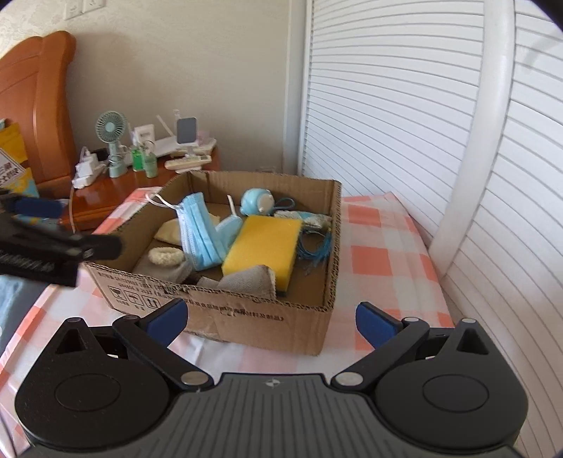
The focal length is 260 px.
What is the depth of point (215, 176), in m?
0.404
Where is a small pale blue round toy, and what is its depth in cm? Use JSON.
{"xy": [257, 202], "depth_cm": 36.1}
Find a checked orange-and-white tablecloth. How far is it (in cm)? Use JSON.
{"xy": [373, 254], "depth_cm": 34.7}
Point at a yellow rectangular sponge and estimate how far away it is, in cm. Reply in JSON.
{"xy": [262, 247], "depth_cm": 28.3}
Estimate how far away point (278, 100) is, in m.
0.885
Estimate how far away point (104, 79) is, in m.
0.650
